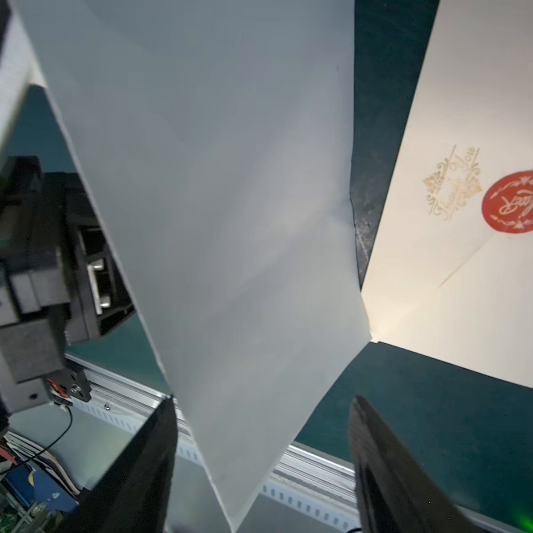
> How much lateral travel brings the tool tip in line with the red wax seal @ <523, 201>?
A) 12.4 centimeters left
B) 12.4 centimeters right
B
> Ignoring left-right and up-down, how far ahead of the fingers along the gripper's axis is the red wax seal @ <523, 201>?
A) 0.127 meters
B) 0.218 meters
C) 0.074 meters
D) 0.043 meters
C
